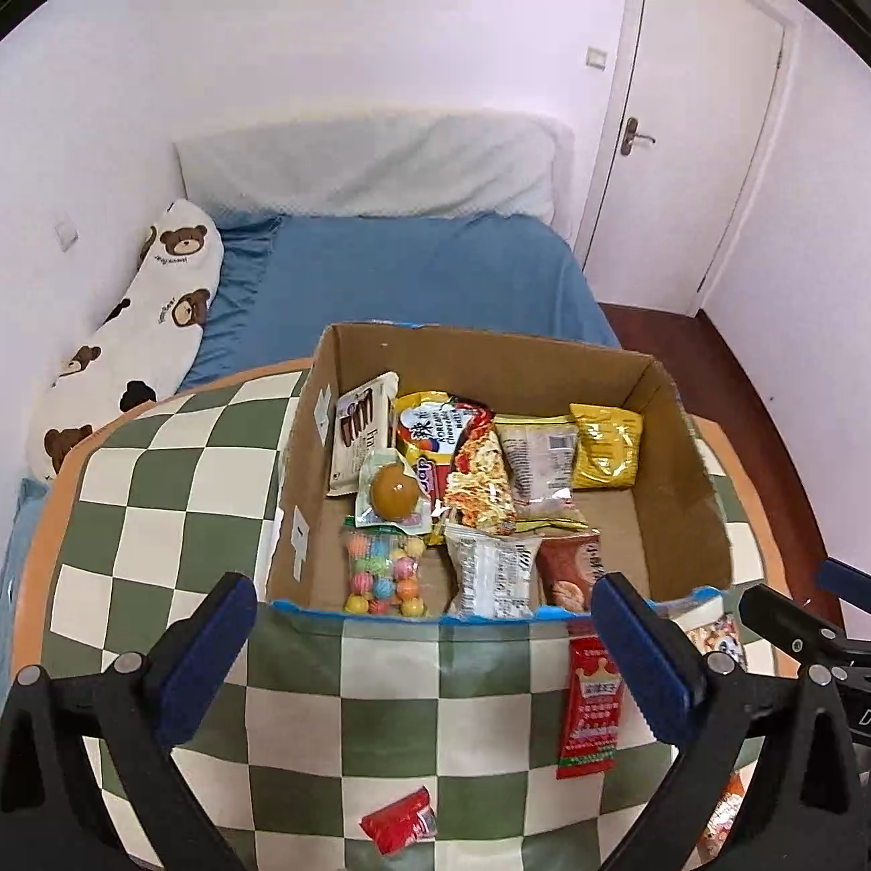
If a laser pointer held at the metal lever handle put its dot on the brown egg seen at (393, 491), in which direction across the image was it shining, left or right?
Left

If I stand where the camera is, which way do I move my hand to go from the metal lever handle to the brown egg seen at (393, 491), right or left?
Left

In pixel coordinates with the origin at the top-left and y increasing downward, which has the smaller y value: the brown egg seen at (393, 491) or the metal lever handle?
The metal lever handle

